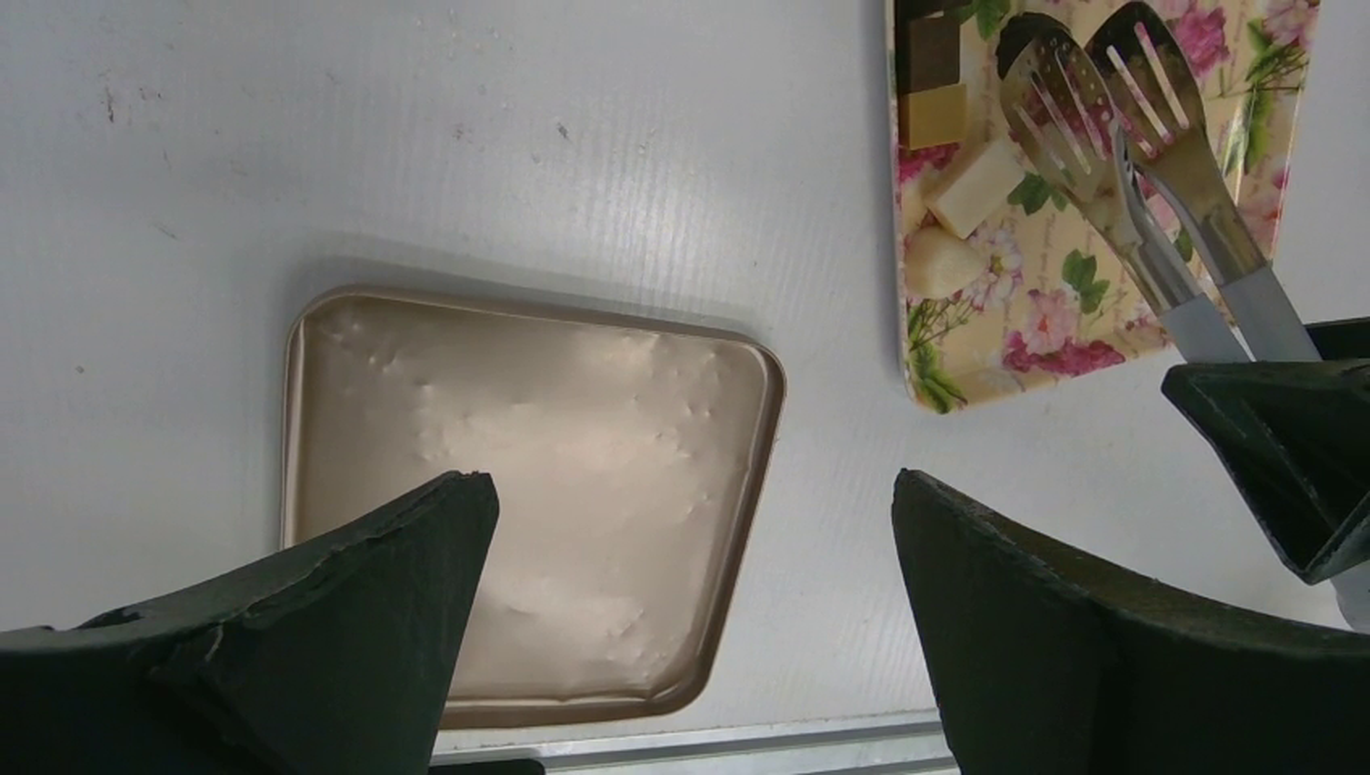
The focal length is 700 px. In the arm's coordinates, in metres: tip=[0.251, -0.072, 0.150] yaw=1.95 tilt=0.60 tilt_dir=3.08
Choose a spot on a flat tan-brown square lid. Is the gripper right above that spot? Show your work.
Flat tan-brown square lid: pixel (533, 404)
Where the gripper would land: (595, 331)
Error right in the picture ~ -0.026 m
Error up in the picture ~ -0.027 m
Picture right, in the arm's axes = (cos(yaw), sin(yaw)) = (cos(1.95), sin(1.95)) = (-0.370, 0.929)
Picture up, in the arm's axes = (-sin(yaw), cos(yaw)) = (-0.929, -0.370)
Move = error right * picture right + error up * picture up = -0.026 * (-0.370, 0.929) + (-0.027) * (-0.929, -0.370) = (0.035, -0.014) m
Goal = tip + move = (0.251, -0.072) + (0.035, -0.014) = (0.286, -0.086) m
Length of the move = sqrt(0.035**2 + (-0.014)**2) = 0.038 m
Lined up (within 0.02 m)? 0.038 >= 0.02, so no
